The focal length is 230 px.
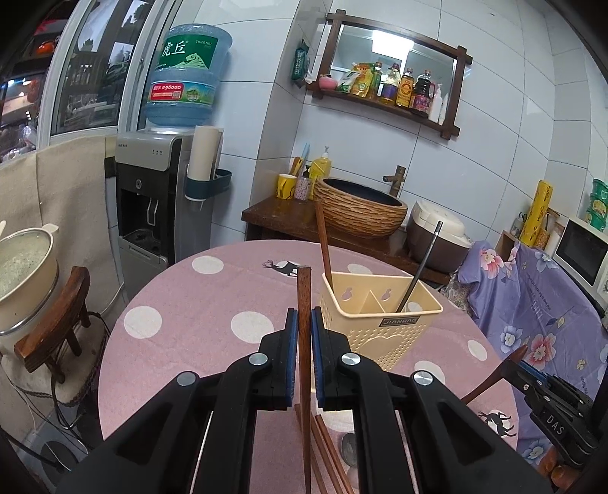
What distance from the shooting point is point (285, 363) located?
7.4 centimetres

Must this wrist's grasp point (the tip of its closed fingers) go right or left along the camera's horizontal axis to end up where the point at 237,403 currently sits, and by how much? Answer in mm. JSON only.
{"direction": "left", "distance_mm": 18}

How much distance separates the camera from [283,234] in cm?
82.9

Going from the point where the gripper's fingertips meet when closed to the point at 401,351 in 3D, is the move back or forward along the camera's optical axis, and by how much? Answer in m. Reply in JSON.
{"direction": "forward", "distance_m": 0.136}

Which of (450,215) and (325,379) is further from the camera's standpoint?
(450,215)

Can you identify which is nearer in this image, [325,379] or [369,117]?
[325,379]

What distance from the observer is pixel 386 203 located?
97.4cm

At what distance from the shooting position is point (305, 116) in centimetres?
102.4

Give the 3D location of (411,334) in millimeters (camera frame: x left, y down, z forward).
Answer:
(-127, 95, 246)

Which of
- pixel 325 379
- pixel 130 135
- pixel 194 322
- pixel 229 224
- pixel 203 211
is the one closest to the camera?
pixel 325 379

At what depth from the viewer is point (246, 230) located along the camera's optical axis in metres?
0.91

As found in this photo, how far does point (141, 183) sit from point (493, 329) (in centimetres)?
135.5

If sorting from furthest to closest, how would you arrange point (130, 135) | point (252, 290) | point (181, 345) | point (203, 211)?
point (203, 211), point (130, 135), point (252, 290), point (181, 345)

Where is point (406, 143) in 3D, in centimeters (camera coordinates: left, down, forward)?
(-49.6, -54.4, 96.6)

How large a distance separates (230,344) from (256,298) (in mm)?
121

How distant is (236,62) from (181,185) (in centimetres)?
51.7

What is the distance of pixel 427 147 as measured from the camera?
3.099 ft

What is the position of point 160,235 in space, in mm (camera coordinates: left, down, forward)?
(490, -68, 681)

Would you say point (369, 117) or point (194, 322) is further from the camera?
point (369, 117)

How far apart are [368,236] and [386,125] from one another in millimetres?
604

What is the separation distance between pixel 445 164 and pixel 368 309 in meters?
1.06

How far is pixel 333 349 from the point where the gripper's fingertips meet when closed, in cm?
4.9

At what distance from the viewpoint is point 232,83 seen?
666mm

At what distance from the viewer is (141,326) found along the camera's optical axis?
284mm

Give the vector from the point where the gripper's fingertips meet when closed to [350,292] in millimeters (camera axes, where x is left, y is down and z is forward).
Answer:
(-55, 11, 144)

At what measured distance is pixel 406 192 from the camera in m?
1.07

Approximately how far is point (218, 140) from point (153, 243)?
464mm
